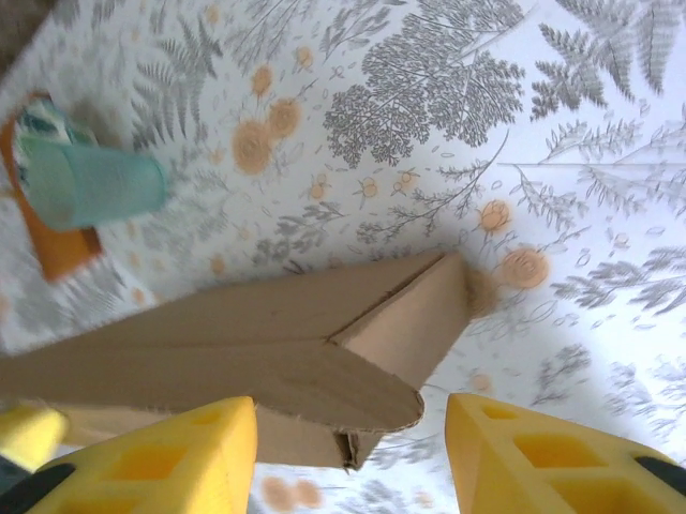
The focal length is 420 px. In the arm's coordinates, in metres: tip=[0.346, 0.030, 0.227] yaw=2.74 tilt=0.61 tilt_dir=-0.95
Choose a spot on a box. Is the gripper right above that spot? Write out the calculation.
Box: pixel (334, 348)
Where the gripper would land: (512, 270)
Error right in the image ≈ -0.028 m
Error up in the image ≈ -0.002 m
Image right, in the arm's axes = (cos(yaw), sin(yaw)) = (cos(2.74), sin(2.74)) = (-0.920, 0.391)
Image up, in the arm's axes = (-sin(yaw), cos(yaw)) = (-0.391, -0.920)
Move = error right · image right + error up · image up = -0.028 · (-0.920, 0.391) + (-0.002) · (-0.391, -0.920) = (0.027, -0.009) m
Target = tip + move = (0.346, 0.030) + (0.027, -0.009) = (0.373, 0.021) m
Distance to move = √(0.027² + (-0.009)²) = 0.028 m
Lined up (within 0.02 m)? 0.028 ≥ 0.02, so no
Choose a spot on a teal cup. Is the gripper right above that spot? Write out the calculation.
Teal cup: pixel (79, 186)
Where the gripper would land: (512, 270)
Error right in the image ≈ -0.321 m
Error up in the image ≈ 0.063 m
Image right, in the arm's axes = (cos(yaw), sin(yaw)) = (cos(2.74), sin(2.74)) = (-0.920, 0.391)
Image up, in the arm's axes = (-sin(yaw), cos(yaw)) = (-0.391, -0.920)
Move = error right · image right + error up · image up = -0.321 · (-0.920, 0.391) + 0.063 · (-0.391, -0.920) = (0.271, -0.183) m
Target = tip + move = (0.346, 0.030) + (0.271, -0.183) = (0.617, -0.153) m
Distance to move = √(0.271² + (-0.183)²) = 0.327 m
Lined up (within 0.02 m)? 0.327 ≥ 0.02, so no
